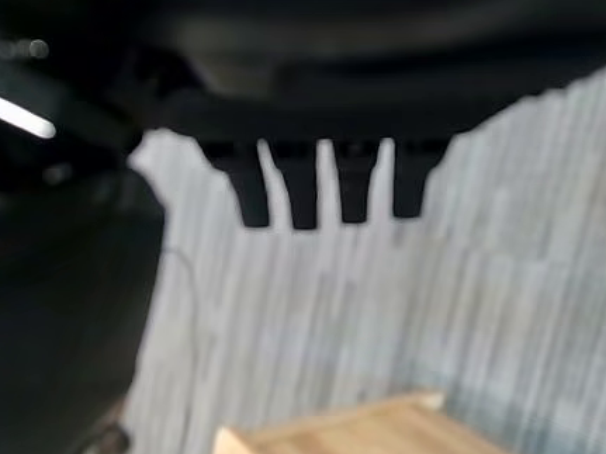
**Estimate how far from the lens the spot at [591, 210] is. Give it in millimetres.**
About 546 mm.

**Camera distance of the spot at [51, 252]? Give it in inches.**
About 2.7 in.

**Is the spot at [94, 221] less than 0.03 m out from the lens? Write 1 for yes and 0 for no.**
0

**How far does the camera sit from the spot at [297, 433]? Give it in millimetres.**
About 521 mm.

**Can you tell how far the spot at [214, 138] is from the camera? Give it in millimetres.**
About 87 mm.

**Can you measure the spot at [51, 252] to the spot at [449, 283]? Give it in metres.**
About 0.735 m.

